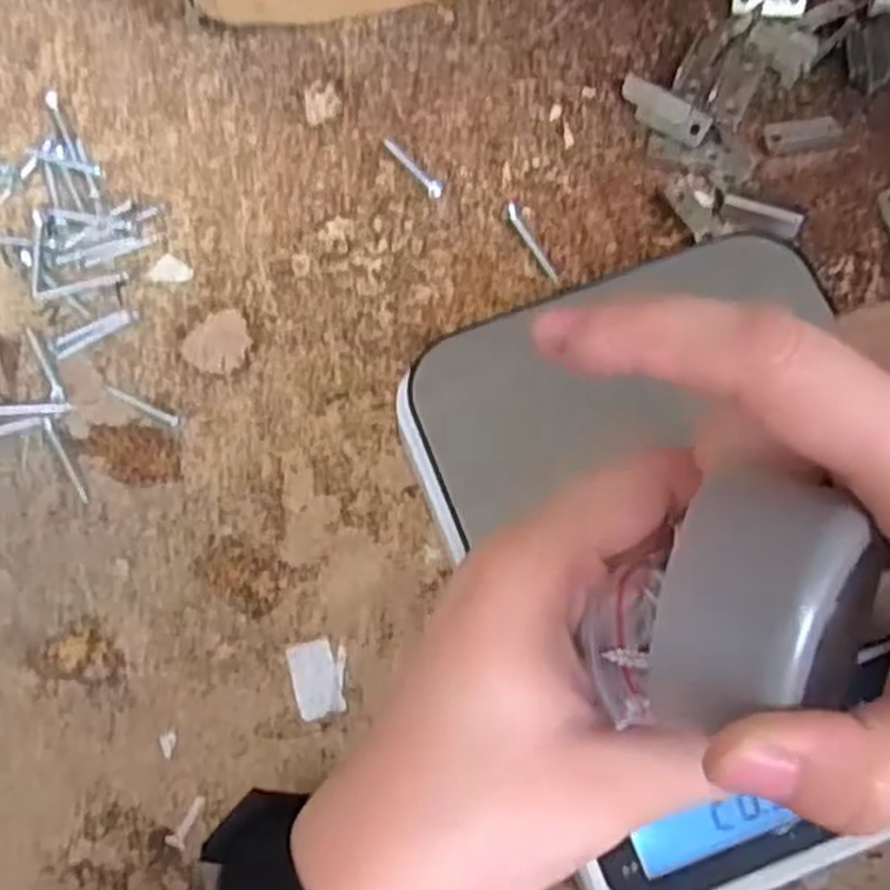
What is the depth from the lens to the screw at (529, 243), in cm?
34.1
